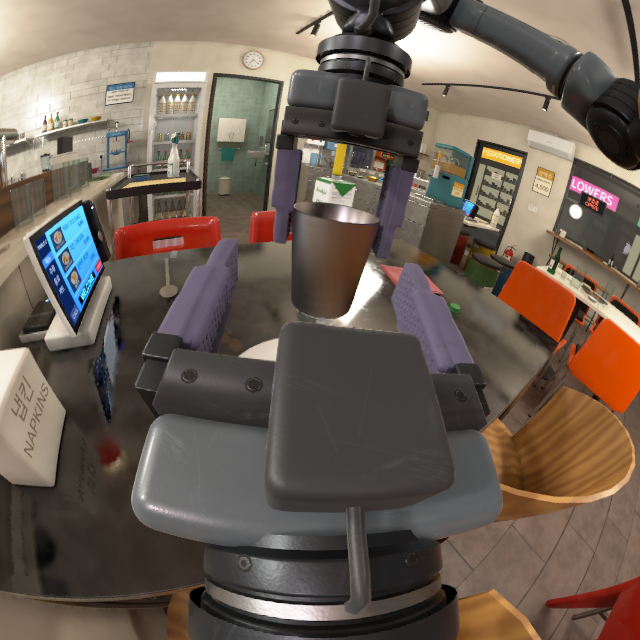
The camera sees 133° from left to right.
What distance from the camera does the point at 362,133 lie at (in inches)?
5.37

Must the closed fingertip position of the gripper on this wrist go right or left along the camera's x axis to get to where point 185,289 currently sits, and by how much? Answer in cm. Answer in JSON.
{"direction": "left", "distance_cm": 5.6}

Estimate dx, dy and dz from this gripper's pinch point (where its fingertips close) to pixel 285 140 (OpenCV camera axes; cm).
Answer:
(-2.4, -9.6, 0.7)

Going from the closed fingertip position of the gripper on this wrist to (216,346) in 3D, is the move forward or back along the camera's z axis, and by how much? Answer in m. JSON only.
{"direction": "back", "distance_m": 0.040}

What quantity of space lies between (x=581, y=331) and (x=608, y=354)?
274.4 cm

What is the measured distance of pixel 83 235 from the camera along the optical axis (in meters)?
0.364

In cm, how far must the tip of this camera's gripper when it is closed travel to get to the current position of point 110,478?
29.3

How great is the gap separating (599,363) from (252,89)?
6564mm

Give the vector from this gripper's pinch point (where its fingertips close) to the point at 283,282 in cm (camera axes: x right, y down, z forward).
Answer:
(-7.9, -5.3, 43.5)

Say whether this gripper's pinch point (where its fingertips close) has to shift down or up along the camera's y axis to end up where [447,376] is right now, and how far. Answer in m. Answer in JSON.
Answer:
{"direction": "down", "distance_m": 0.047}

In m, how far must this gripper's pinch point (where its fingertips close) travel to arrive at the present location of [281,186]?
0.079

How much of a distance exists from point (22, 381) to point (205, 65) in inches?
159.23

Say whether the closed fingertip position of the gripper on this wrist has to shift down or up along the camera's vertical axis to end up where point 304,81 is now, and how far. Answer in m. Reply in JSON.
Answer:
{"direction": "up", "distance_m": 0.125}

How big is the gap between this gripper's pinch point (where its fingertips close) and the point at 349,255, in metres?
0.053

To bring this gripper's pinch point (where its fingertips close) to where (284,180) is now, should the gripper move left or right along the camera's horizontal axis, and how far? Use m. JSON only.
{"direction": "left", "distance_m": 0.026}

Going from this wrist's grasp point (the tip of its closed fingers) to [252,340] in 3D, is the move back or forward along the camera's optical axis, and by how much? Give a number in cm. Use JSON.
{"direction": "forward", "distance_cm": 26.2}

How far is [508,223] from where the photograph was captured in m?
3.731

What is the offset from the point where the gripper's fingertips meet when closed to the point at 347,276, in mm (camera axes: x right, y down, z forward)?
(21, -5, 57)

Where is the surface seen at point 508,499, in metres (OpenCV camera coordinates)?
(0.284, 0.270, 0.284)

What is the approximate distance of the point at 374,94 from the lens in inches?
4.75
